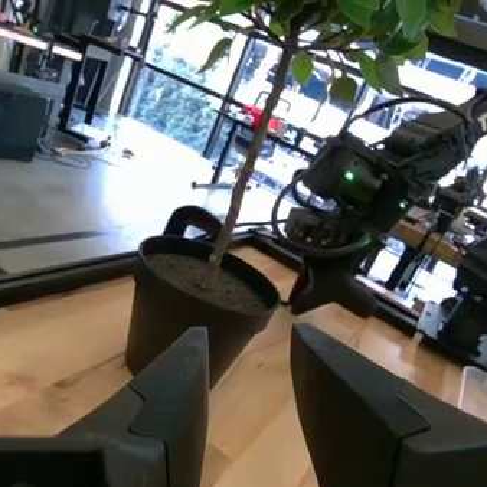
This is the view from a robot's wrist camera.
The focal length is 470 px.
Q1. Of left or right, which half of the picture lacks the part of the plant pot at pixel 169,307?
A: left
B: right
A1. B

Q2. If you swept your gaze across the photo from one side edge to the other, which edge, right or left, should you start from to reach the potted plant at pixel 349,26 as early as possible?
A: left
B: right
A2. B

